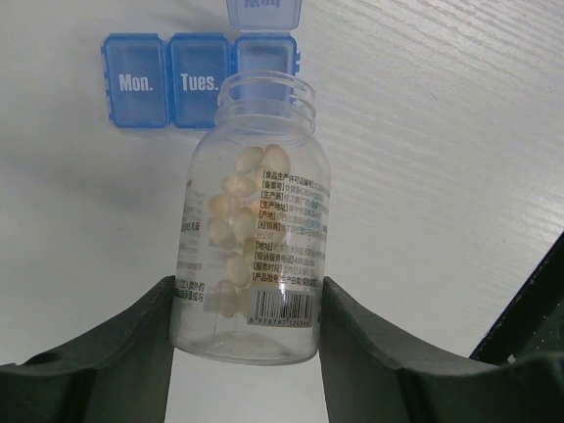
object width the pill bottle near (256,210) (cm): 4.6
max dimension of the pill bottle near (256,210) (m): 0.092
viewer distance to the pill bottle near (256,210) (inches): 4.5
